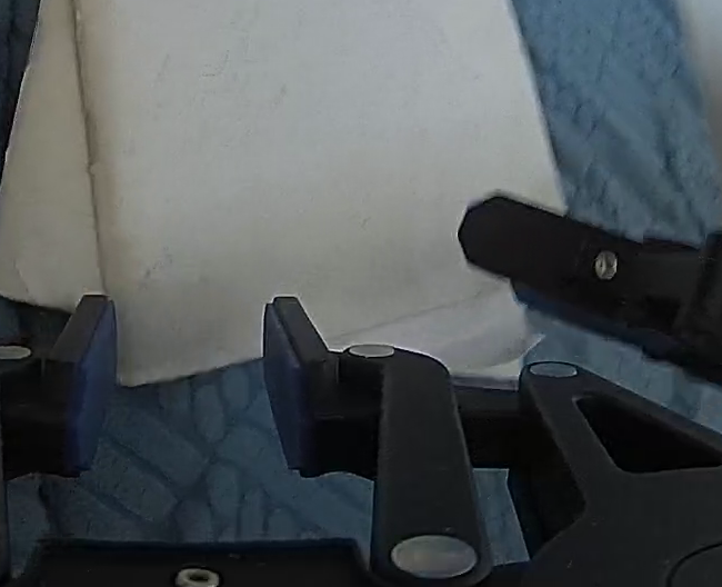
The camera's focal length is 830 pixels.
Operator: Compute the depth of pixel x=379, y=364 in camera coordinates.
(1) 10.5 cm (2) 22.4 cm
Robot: 1
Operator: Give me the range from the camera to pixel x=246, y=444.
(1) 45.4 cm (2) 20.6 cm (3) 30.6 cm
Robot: 2
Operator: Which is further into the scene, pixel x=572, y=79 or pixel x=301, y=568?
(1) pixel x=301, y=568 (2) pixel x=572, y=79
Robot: 2
